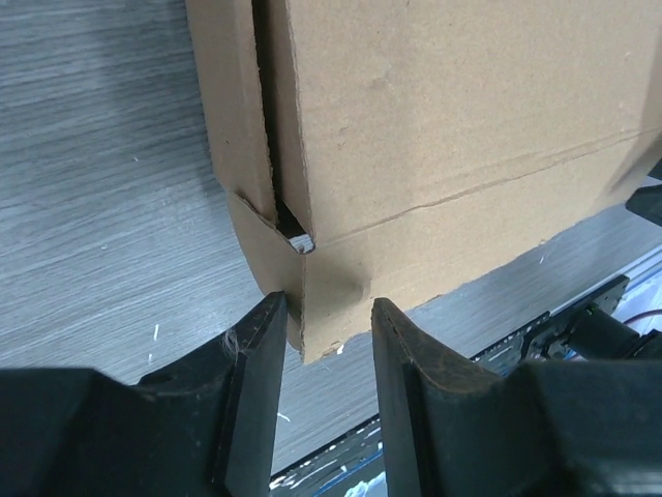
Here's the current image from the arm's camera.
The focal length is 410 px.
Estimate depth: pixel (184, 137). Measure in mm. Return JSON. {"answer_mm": 173}
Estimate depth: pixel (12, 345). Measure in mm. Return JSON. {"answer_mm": 179}
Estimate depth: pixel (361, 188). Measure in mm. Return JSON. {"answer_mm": 121}
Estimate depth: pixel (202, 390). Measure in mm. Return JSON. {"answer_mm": 58}
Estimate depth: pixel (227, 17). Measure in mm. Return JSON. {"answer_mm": 106}
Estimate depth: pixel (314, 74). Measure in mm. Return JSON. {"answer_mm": 99}
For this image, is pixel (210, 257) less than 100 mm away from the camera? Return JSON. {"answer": false}
